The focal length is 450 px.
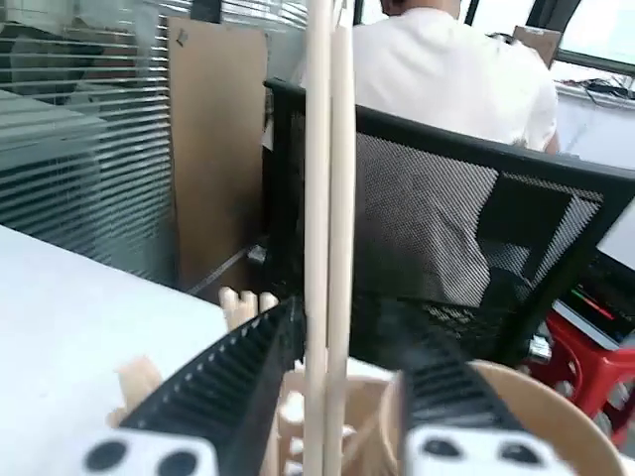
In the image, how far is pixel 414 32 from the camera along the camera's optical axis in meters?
0.682

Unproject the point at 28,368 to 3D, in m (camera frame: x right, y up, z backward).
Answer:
(-0.233, -0.102, -0.350)

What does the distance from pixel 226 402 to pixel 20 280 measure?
0.446 m

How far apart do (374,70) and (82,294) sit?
0.512m

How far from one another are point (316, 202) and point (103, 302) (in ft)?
1.259

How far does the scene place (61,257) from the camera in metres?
0.483

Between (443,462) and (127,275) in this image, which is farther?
(127,275)

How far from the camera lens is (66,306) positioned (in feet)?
1.377

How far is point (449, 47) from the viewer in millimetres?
675

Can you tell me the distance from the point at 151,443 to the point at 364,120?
582 millimetres

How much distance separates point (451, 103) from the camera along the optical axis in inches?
26.90

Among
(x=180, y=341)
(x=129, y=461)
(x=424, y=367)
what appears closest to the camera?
(x=129, y=461)

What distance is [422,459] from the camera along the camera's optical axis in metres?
0.074

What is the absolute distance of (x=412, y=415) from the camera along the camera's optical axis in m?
0.085

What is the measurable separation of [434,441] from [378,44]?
70.8 centimetres

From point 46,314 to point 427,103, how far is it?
568 millimetres

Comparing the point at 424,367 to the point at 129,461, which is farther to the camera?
the point at 424,367

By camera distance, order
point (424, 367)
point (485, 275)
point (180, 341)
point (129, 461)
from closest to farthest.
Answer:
point (129, 461), point (424, 367), point (180, 341), point (485, 275)

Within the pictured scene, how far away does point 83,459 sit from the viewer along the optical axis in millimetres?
71

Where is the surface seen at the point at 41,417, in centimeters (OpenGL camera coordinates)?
(-20.1, -12.7, -31.6)

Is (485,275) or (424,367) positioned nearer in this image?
(424,367)

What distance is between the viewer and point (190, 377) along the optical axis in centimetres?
9.6

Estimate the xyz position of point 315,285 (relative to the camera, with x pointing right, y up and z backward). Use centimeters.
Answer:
(-0.3, -1.4, -13.0)
